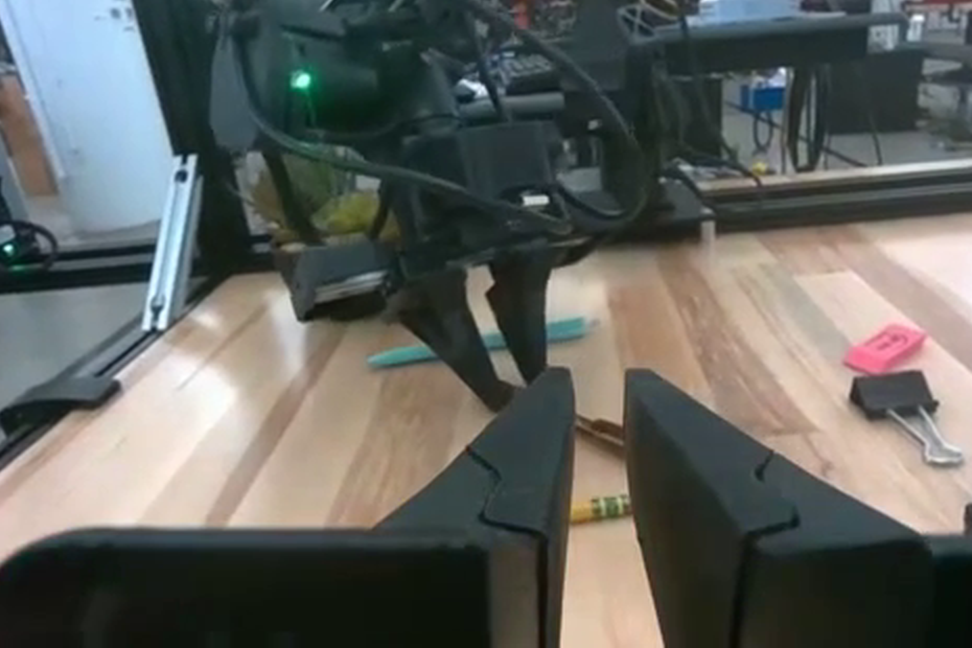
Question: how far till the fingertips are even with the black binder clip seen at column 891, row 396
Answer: 0.180 metres

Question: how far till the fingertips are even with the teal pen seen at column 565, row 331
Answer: 0.292 metres

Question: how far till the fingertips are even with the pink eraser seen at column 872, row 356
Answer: 0.225 metres

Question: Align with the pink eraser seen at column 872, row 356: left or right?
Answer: right

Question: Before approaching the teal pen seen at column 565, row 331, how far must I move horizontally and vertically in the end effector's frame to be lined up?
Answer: right 0.008 metres, down 0.127 metres

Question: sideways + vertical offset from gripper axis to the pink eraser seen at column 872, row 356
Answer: right 0.168 metres, down 0.110 metres

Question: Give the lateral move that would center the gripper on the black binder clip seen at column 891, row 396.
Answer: right 0.155 metres

